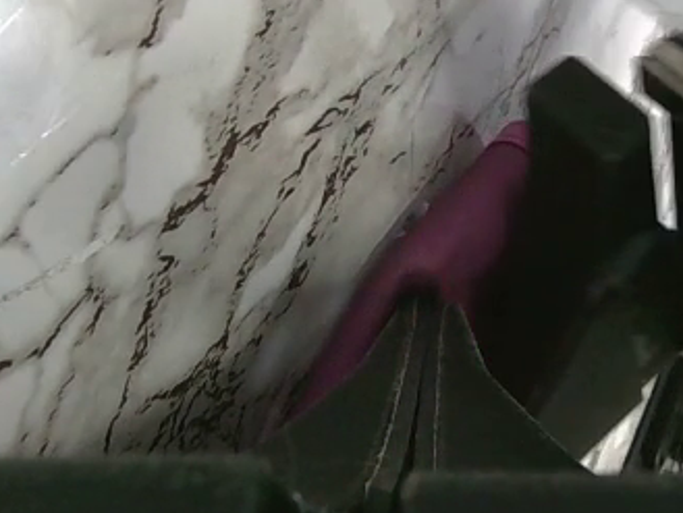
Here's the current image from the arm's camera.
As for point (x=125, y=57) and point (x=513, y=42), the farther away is point (x=513, y=42).
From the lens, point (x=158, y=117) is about 9.6 centimetres away.
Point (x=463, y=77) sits 15.4 centimetres from the camera.
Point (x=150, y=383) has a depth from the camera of 10.6 centimetres.
